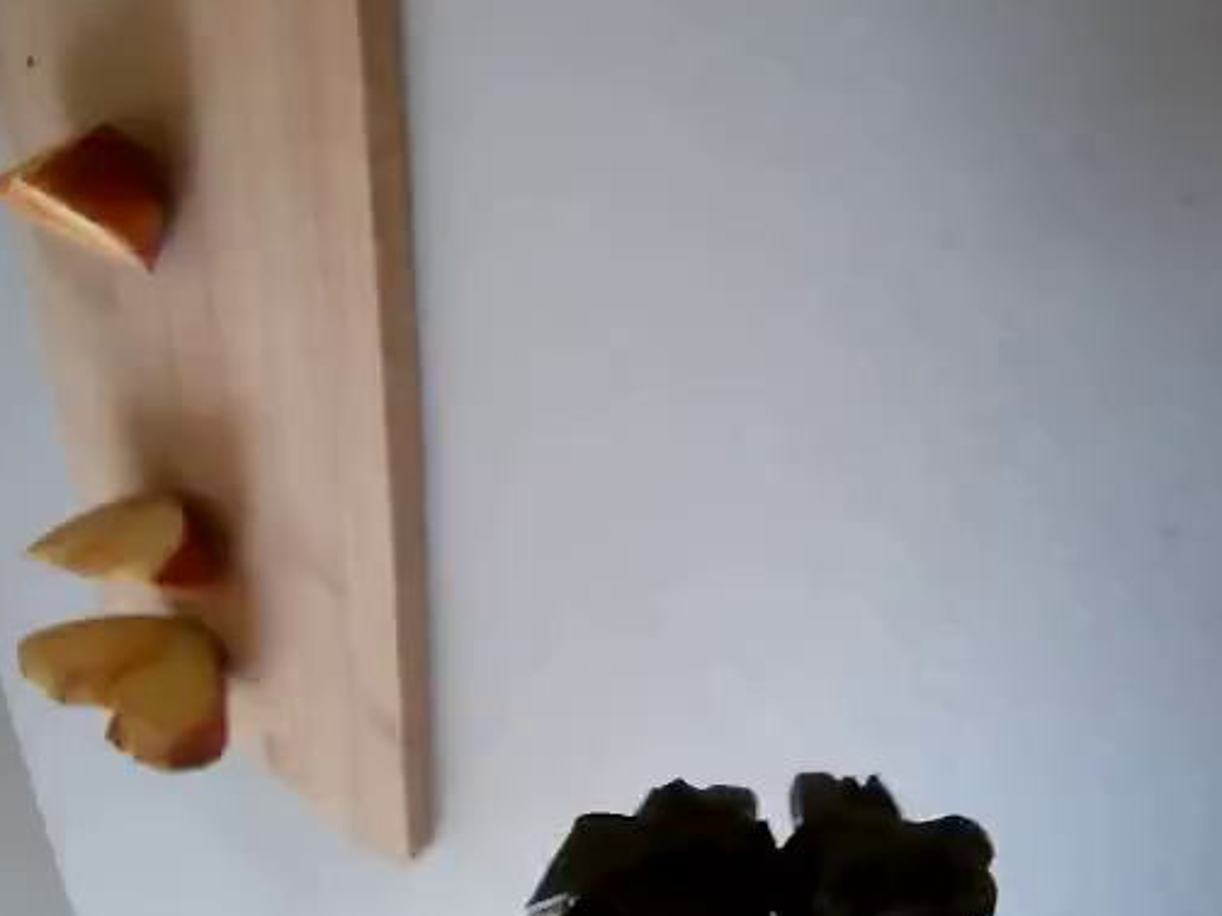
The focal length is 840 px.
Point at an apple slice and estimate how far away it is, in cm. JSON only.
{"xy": [95, 188], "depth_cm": 17.7}
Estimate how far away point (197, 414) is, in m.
0.214
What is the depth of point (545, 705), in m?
0.193
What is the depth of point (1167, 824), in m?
0.123
